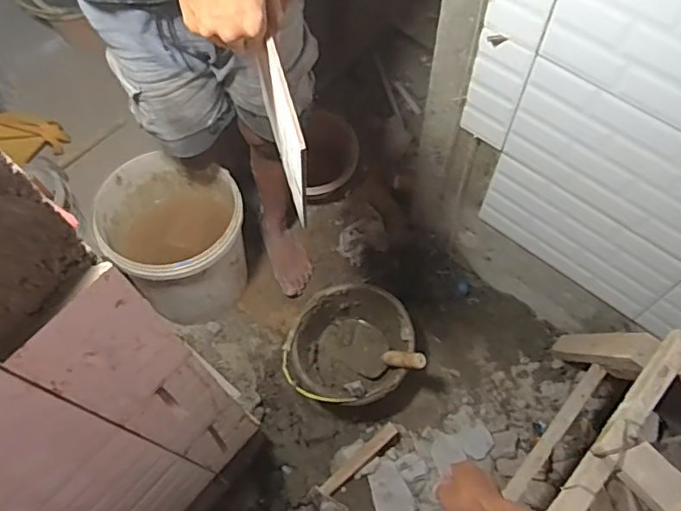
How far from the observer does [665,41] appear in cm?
76.0

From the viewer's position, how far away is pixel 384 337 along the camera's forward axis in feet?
4.858

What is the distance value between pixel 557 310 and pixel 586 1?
86.4 centimetres

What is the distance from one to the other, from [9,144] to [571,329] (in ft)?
5.180

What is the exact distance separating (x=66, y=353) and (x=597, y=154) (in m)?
0.884

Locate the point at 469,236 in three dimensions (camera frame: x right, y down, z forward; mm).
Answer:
(338, -49, 1488)

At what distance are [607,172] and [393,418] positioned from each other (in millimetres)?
793

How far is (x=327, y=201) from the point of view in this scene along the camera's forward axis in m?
1.688

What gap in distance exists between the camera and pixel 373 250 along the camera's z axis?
1.636 m

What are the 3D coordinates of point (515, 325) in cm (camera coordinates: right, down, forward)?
(48.2, 19.4, 155.8)

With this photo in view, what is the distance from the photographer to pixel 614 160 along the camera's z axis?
0.968m

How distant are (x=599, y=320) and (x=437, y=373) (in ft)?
1.383

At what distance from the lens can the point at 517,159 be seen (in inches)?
44.20

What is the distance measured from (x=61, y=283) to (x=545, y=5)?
2.506ft

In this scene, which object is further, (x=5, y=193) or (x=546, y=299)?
(x=546, y=299)

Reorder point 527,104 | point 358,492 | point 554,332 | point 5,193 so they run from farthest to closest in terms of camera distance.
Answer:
point 554,332
point 358,492
point 527,104
point 5,193

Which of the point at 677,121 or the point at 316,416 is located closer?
the point at 677,121

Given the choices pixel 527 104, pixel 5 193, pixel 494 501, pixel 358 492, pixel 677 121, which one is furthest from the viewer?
pixel 358 492

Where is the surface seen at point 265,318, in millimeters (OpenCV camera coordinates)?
(-201, 170, 1510)

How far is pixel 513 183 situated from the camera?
1.186 meters

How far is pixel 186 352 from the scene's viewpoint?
697mm

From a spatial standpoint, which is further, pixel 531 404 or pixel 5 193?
pixel 531 404

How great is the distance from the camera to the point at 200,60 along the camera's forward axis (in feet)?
3.041
